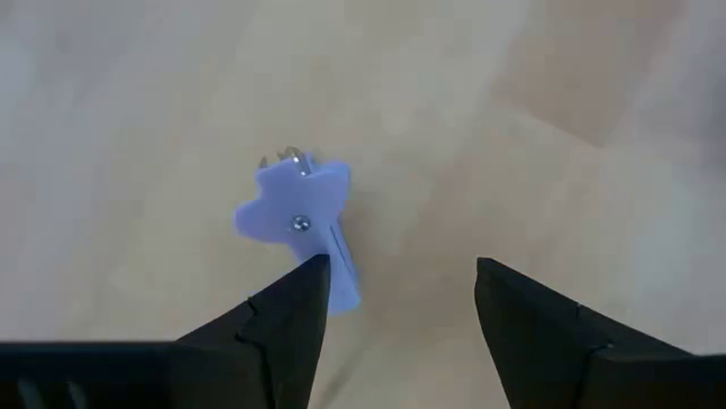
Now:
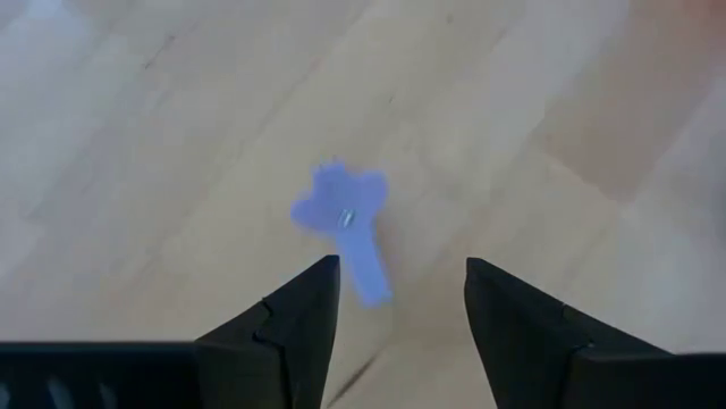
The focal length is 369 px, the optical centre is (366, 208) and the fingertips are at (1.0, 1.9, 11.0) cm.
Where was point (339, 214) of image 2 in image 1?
[293, 220]
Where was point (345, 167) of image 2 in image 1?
[294, 163]
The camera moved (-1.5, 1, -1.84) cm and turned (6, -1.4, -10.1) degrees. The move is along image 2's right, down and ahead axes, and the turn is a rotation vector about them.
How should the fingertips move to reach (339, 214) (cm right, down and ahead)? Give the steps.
Match in image 1: (293, 220)
Lens distortion: small
With the camera's turn undone = (293, 220) rotated by (-6, 1.4, 10.1) degrees = (297, 246)
Parallax in x = 297 - 339 = -42 px
Pixels from centre = 297 - 366 = -69 px
Depth = (focal length * move right - pixels from centre * move ahead) / parallax = (369 * (-1.5) - (-69) * (-1.84)) / (-42) = (-553.5 - 126.96) / (-42) = -680.46 / (-42) = 16.2 cm
Right of the camera = (x - centre x) * depth / focal length = (339 - 366) * 16.2 / 369 = -1.2 cm
Down from the camera = (y - centre y) * depth / focal length = (214 - 208) * 16.2 / 369 = 0.3 cm
From the fingertips = (right, down, depth) - fingertips = (-1.2, 0.3, 16.2) - (1.0, 1.9, 11.0) = (-2.2, -1.6, 5.2) cm
Would the fingertips close on that exact spot? no
